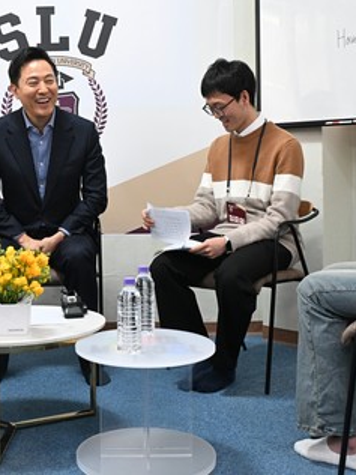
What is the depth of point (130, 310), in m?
2.057
